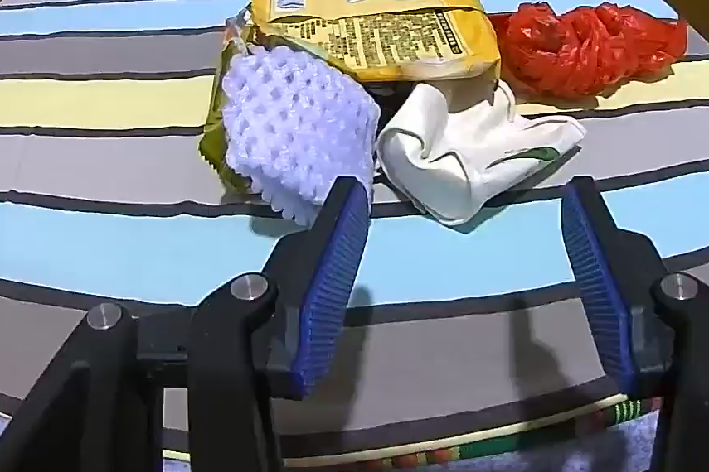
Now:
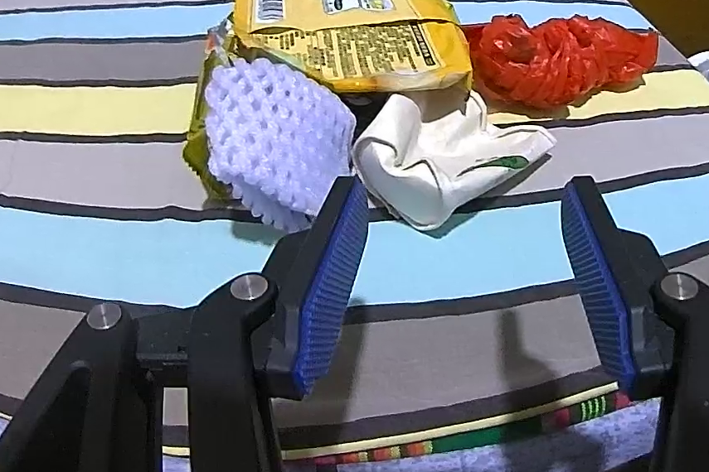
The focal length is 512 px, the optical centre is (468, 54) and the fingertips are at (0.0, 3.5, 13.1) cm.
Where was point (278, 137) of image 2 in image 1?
[299, 128]
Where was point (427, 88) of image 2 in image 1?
[454, 77]
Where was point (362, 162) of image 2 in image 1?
[387, 154]
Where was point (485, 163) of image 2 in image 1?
[514, 155]
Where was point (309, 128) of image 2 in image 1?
[332, 119]
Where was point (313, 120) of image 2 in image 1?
[335, 110]
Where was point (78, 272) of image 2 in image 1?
[90, 270]
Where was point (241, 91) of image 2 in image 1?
[261, 80]
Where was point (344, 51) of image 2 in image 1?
[367, 40]
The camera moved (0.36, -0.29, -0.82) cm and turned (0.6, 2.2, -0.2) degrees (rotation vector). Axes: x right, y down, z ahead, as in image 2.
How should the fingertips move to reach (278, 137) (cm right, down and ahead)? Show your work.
Match in image 1: (299, 128)
Lens distortion: small
Without the rotation = (299, 128) rotated by (-0.6, -2.2, 0.2) degrees = (276, 134)
Disparity in y = 134 − 137 = -3 px, too small to triangulate
Depth by eye ≈ 17.4 cm
Right of the camera ≈ -6.9 cm
Down from the camera ≈ 3.0 cm
From the fingertips = (right, down, depth) − fingertips = (-6.9, 3.0, 17.4) − (0.0, 3.5, 13.1) = (-6.9, -0.5, 4.3) cm
Between the fingers? no
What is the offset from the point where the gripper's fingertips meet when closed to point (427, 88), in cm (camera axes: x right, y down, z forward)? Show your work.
Match in image 1: (454, 77)
Lens distortion: small
Without the rotation = (454, 77) rotated by (-0.6, -2.2, 0.2) degrees = (434, 82)
Disparity in x = 434 − 427 = 7 px, too small to triangulate
Depth by eye ≈ 23.2 cm
Right of the camera = (x − centre x) × depth ÷ focal length = (427 − 468) × 23.2 ÷ 512 = -1.9 cm
Down from the camera = (y − centre y) × depth ÷ focal length = (88 − 54) × 23.2 ÷ 512 = 1.5 cm
From the fingertips = (right, down, depth) − fingertips = (-1.9, 1.5, 23.2) − (0.0, 3.5, 13.1) = (-1.9, -2.0, 10.1) cm
Between the fingers? no
